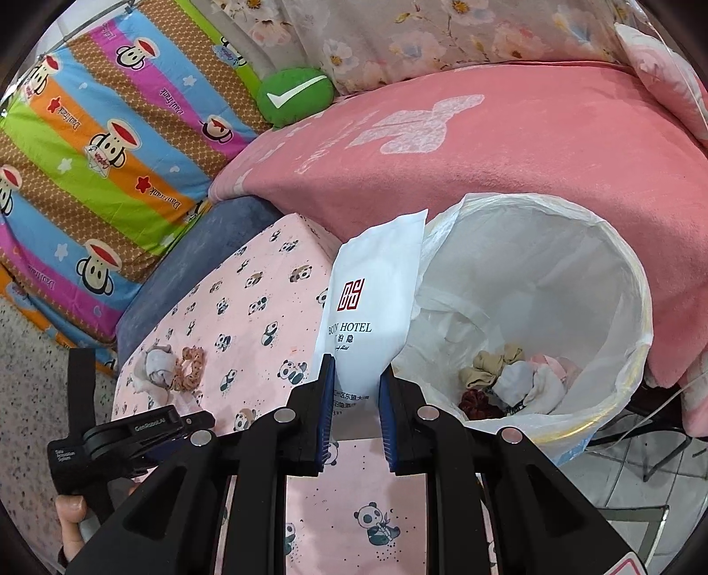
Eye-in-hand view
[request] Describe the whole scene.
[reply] A black gripper with blue-edged fingers holds a white hotel packet above a table covered in pink panda-print cloth. Beside it is a bin or basket lined with a white bag, with several bunched fabric items inside, and a few more lie on the table. Behind are a pink blanket, a green cushion with a white check mark and a colorful striped fabric with cartoon monkey faces.
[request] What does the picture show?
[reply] A gripper holds a white hotel packet over a panda-print tablecloth, next to a white-lined container of small fabric items.
[request] Is the pink blanket at (486, 150) less than 45cm out from the lens?
[reply] yes
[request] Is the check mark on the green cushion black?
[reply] No, it's white.
